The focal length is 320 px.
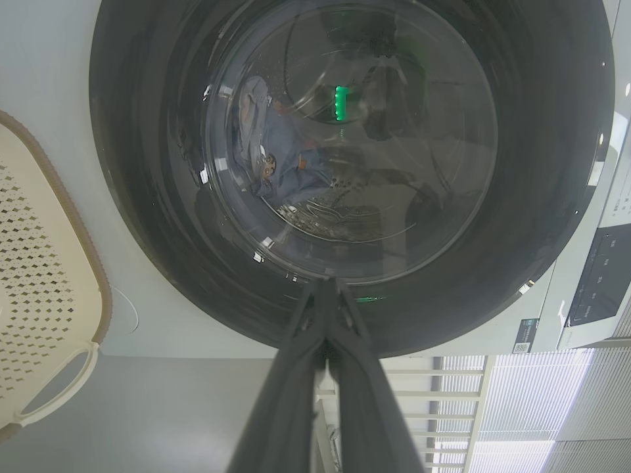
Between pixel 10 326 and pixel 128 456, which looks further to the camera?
pixel 128 456

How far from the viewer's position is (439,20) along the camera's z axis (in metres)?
0.278

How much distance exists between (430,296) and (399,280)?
0.040m

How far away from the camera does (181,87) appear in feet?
1.001

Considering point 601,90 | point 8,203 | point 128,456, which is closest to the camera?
point 601,90

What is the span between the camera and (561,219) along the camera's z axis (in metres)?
0.290

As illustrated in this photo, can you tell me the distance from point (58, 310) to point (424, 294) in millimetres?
467

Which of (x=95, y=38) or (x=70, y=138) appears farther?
(x=70, y=138)

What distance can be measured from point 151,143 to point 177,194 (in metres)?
0.054

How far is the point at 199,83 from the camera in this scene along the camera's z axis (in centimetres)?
31.3

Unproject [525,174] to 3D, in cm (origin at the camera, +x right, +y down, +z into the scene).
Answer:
(20.1, -5.9, 29.3)

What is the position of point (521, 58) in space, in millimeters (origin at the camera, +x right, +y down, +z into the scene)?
(174, -150, 260)

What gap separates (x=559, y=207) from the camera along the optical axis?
0.941 feet

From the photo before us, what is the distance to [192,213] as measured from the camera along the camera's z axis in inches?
13.99

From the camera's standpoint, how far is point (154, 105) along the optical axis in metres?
0.307

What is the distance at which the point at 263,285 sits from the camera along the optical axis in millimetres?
389

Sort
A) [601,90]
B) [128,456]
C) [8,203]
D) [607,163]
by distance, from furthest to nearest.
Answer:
[128,456]
[8,203]
[607,163]
[601,90]

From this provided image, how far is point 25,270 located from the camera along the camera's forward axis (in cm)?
41.6

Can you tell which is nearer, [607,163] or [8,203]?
[607,163]

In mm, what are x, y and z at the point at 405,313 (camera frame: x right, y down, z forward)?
(107, 92, 370)

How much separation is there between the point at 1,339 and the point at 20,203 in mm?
177

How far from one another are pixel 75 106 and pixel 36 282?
0.769ft

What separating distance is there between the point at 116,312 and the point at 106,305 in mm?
69
